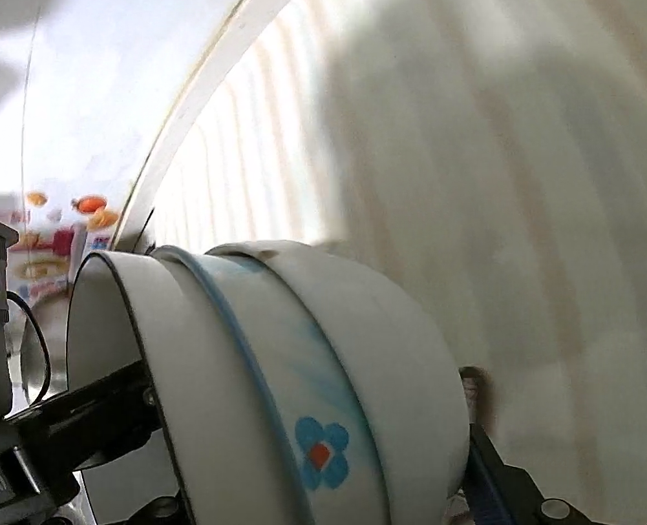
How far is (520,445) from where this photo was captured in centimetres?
16.4

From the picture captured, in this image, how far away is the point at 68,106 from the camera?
36.2cm

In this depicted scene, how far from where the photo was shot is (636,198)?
12.6 cm

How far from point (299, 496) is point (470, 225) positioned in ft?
0.53

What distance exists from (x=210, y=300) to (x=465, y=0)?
215 mm

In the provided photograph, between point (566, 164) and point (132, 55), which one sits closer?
point (566, 164)

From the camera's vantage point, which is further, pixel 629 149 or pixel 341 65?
pixel 341 65

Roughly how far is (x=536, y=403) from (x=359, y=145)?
18.3 centimetres

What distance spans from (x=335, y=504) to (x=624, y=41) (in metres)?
0.20

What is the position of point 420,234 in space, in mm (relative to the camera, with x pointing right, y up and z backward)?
(52, 16, -215)

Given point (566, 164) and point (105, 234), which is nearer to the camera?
point (566, 164)

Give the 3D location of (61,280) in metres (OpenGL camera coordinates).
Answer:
(-0.633, -0.017, -0.818)

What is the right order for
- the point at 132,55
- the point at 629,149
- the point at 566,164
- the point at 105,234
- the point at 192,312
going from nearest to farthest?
the point at 192,312 → the point at 629,149 → the point at 566,164 → the point at 132,55 → the point at 105,234

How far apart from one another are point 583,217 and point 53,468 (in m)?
0.20

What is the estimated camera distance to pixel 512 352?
0.17 metres

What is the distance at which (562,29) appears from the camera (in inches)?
5.66

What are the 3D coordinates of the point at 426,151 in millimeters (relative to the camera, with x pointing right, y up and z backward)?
(55, 62, -210)

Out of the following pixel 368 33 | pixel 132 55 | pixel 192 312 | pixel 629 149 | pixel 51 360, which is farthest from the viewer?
pixel 51 360

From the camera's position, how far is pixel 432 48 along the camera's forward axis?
0.20 meters

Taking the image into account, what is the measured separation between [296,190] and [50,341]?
0.48 m

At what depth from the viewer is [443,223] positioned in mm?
203

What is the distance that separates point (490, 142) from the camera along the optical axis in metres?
0.18

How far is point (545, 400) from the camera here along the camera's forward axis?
156 mm
